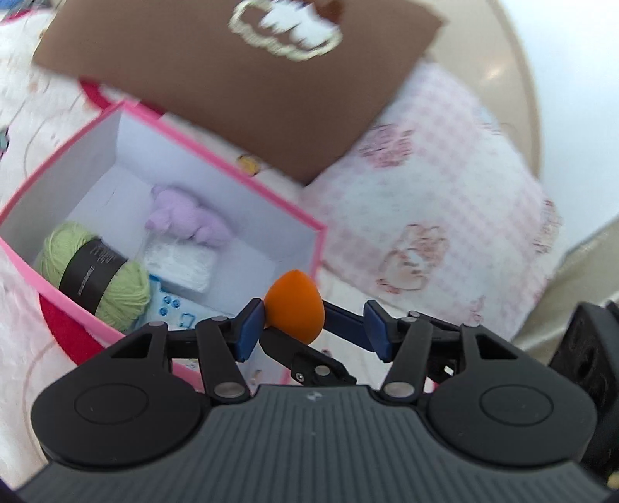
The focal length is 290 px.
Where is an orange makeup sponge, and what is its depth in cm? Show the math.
Pixel: (293, 303)
Opposite edges: (268, 291), (324, 317)
Span in pixels = √((324 - 268)² + (317 - 291)²) = 62 px
True span ≈ 3.4 cm
Distance from the camera = focal length × true span / span in pixels = 290 × 3.4 / 62 = 15.9 cm
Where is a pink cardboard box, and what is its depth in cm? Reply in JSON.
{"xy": [97, 180], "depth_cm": 29.6}
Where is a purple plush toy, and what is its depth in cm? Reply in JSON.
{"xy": [179, 215], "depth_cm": 29.4}
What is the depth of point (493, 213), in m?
0.455
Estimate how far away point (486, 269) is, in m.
0.492
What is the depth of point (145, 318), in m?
0.244
